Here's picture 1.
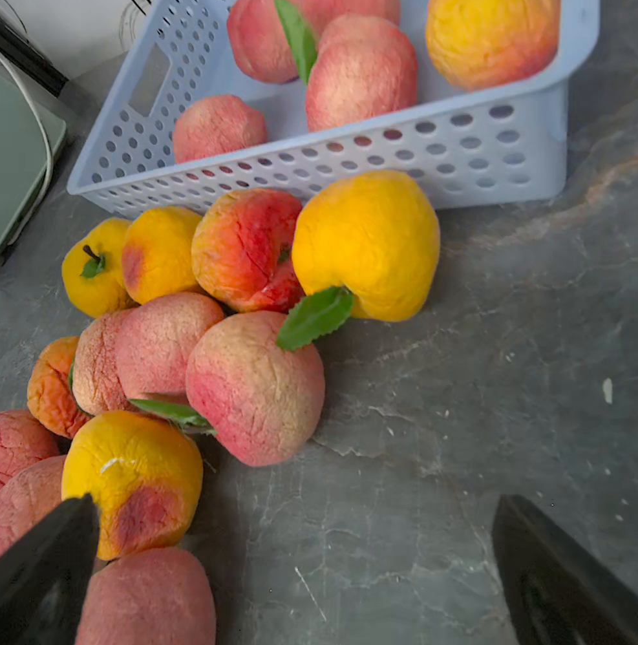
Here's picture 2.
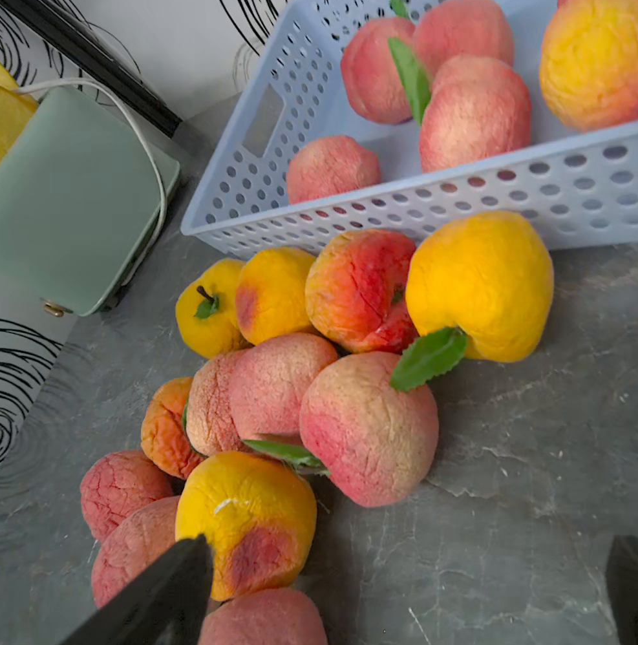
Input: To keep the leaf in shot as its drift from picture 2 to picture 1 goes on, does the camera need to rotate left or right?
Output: left
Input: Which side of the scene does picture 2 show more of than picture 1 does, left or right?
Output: left
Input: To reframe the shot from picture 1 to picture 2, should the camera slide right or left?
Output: left
